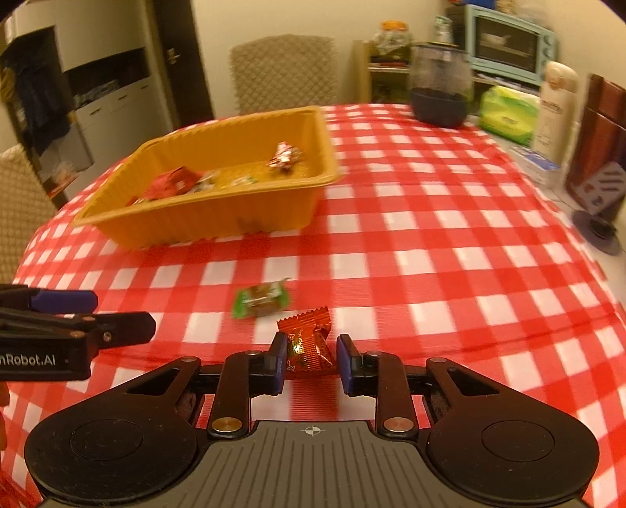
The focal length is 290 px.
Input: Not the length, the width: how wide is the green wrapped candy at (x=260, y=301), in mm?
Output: 23 mm
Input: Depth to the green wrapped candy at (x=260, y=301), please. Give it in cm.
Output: 20.1 cm
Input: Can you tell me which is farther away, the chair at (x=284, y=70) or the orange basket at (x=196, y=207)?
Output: the chair
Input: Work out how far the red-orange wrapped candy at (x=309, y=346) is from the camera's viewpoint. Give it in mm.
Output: 132 mm
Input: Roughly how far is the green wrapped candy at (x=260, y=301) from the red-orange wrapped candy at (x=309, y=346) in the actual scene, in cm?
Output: 7.8 cm
